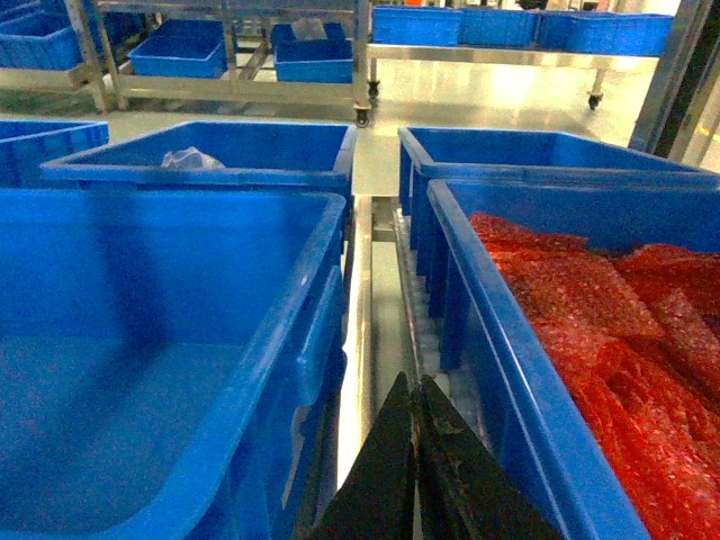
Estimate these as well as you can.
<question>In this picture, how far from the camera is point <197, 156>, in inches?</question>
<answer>28.4</answer>
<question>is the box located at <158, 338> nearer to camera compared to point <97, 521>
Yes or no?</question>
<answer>No</answer>
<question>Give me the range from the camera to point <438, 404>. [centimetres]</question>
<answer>9.6</answer>
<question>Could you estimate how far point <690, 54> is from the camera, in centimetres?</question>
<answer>68.8</answer>
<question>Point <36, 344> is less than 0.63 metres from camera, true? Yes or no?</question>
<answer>Yes</answer>
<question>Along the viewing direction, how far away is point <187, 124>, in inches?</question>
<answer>35.4</answer>
